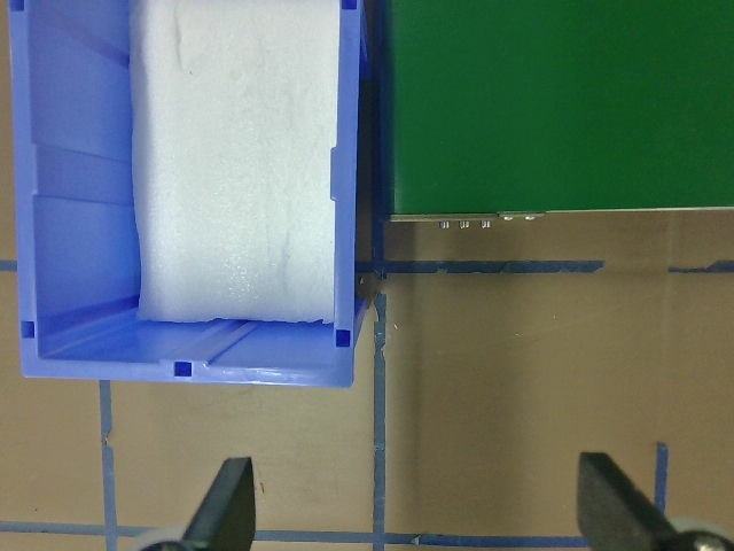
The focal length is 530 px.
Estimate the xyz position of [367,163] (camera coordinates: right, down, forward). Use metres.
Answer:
(-0.004, -0.089, 0.427)

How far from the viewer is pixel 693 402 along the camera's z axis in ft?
1.45

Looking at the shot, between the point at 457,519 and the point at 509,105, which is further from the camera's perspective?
the point at 457,519

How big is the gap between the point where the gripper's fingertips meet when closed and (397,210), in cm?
22.9

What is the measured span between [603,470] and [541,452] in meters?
0.34

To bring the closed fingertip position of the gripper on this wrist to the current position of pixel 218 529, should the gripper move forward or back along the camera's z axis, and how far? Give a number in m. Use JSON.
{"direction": "back", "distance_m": 0.046}

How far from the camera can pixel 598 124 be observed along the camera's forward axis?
35.1cm

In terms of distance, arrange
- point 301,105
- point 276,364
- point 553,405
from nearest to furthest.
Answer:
point 276,364, point 301,105, point 553,405

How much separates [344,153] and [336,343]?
11.0 cm

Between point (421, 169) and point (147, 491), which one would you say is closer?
point (421, 169)

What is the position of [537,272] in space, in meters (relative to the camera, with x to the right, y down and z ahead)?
(0.135, -0.002, 0.432)

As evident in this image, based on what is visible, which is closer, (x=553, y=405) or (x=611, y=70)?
(x=611, y=70)

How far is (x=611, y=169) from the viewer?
0.35 meters

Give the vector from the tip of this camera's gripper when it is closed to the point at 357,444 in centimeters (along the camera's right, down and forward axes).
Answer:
(-2.4, 8.7, 29.4)

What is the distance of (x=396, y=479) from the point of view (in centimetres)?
45.7

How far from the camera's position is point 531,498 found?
455mm

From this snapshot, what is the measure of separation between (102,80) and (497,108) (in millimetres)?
280

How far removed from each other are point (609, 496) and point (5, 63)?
52.6 cm

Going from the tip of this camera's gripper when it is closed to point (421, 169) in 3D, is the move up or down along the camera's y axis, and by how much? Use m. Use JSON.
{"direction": "up", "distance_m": 0.130}

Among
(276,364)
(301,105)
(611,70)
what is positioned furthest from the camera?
(301,105)

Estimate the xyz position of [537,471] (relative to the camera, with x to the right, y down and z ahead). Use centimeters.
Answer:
(14.1, 16.8, 45.2)

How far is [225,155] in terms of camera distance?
0.41m

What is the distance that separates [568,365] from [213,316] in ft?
0.96

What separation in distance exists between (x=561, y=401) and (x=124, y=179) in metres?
0.40

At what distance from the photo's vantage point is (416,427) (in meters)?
0.45

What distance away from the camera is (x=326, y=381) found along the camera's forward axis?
311 mm

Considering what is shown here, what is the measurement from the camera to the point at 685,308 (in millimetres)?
432
